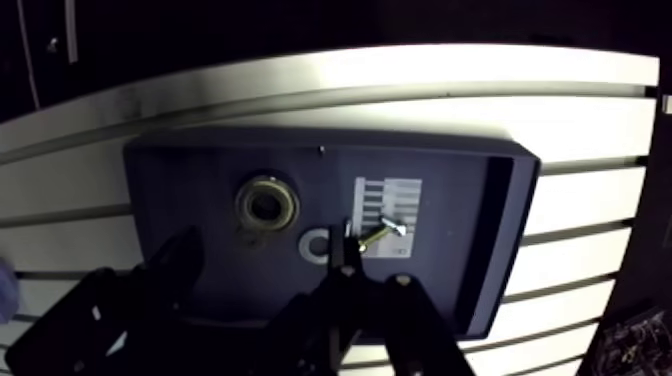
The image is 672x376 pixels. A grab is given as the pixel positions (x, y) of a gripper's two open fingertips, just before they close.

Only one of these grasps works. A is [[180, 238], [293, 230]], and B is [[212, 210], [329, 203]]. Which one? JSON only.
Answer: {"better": "B", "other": "slips"}

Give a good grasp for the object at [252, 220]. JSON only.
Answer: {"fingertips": [[220, 190], [315, 221]]}

